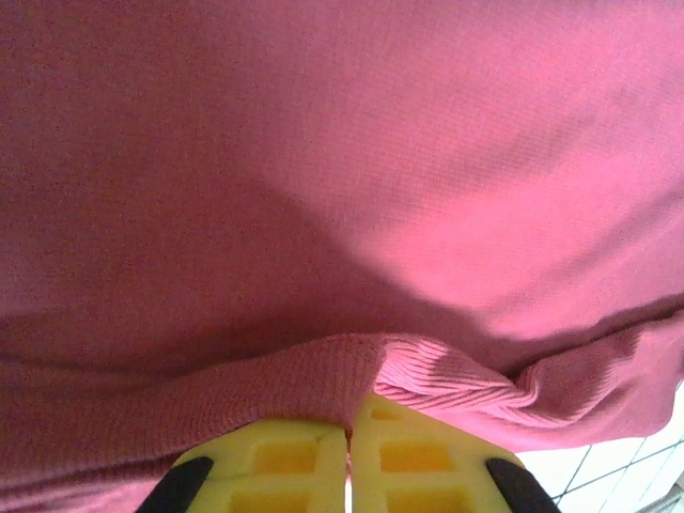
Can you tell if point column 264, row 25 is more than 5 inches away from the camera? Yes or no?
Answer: no
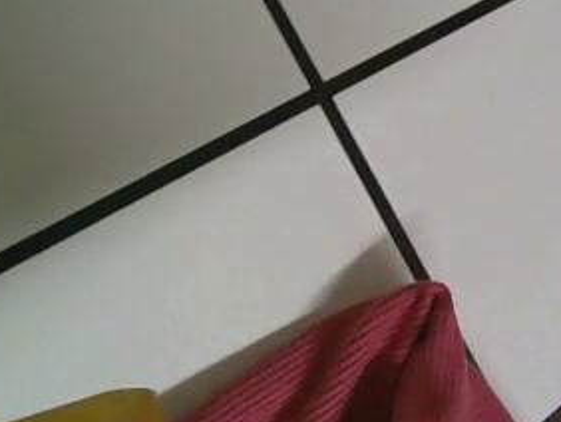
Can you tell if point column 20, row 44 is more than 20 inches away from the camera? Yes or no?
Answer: no
